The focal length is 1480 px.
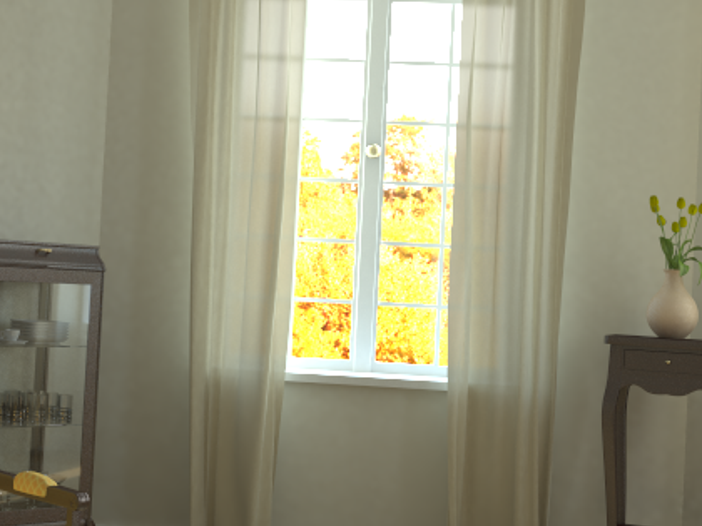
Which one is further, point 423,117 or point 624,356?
point 423,117

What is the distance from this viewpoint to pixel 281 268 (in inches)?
262

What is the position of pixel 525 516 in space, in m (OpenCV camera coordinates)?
(0.75, 1.11, 6.64)

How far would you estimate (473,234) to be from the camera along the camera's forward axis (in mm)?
6766

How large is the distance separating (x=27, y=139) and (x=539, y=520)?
9.28 feet

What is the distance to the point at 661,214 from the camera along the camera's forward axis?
688 centimetres

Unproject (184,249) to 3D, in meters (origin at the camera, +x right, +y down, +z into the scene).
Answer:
(-0.77, -0.06, 6.82)

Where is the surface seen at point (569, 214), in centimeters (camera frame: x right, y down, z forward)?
(97, -22, 687)

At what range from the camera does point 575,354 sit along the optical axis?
22.5 ft

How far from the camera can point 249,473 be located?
6.53 metres

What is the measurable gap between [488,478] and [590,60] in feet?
6.35

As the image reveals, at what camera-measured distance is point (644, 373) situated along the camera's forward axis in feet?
21.1

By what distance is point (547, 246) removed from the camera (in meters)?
6.70

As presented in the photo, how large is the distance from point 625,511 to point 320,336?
5.22 ft

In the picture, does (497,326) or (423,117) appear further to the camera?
(423,117)

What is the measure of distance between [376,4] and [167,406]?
7.09ft

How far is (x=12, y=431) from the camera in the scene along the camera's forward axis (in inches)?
230

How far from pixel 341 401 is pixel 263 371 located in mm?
478

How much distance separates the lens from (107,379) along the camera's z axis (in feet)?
22.3

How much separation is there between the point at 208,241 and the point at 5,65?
120cm
